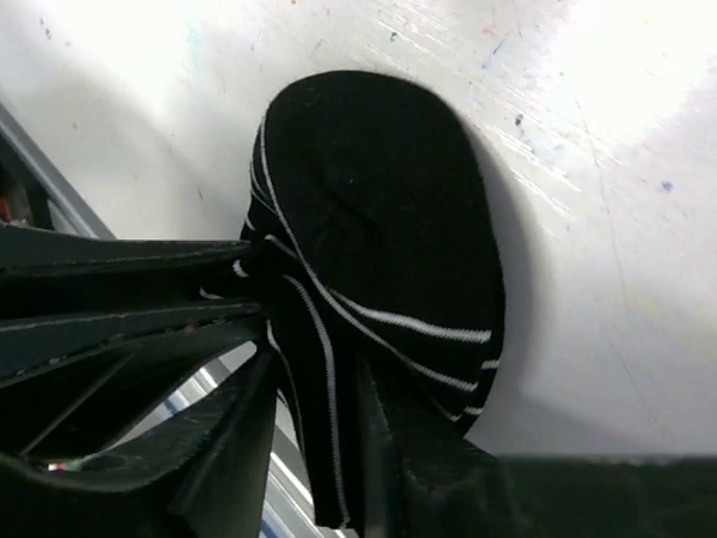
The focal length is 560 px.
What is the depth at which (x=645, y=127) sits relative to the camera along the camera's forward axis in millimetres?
79

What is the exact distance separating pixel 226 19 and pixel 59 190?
0.213 metres

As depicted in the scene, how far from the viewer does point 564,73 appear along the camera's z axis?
0.277 feet

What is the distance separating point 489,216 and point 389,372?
0.135 ft

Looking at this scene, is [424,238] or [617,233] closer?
[617,233]

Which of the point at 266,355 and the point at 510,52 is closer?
the point at 510,52

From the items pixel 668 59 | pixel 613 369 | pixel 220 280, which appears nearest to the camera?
pixel 668 59

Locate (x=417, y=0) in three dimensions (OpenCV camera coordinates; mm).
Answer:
(10, -46, 97)

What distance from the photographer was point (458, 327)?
0.353ft

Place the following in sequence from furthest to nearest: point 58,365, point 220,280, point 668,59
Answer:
point 220,280, point 58,365, point 668,59

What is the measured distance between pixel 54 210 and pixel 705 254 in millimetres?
335

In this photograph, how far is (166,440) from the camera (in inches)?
3.30

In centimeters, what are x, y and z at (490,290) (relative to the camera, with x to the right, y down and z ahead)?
(2.5, 0.4, 10.4)

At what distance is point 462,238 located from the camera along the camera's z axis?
0.105 meters

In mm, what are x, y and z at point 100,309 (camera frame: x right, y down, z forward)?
(-70, 11, 146)

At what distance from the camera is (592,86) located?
0.270ft

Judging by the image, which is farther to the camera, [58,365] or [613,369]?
[58,365]

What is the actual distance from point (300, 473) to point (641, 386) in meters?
0.147

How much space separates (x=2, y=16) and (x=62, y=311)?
0.647 feet

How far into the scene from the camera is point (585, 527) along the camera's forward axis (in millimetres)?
31

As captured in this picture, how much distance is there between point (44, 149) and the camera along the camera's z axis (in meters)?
0.296

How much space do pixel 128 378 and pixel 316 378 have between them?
5.6cm

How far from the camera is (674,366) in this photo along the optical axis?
8.9cm
